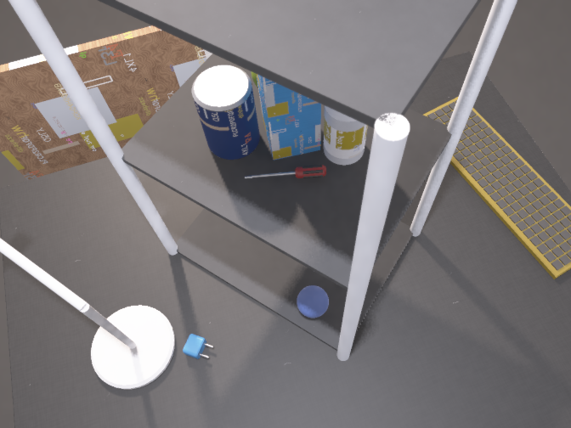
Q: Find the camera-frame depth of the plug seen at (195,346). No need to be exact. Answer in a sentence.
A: In camera coordinates, the plug seen at (195,346) has a depth of 874 mm.
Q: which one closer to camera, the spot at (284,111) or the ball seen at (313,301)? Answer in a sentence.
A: For the spot at (284,111) versus the ball seen at (313,301), closer to the camera is the spot at (284,111).
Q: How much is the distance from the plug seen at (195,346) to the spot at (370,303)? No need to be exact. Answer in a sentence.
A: Taking depth into account, the plug seen at (195,346) and the spot at (370,303) are 320 mm apart.
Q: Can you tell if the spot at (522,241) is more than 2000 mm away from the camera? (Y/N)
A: N
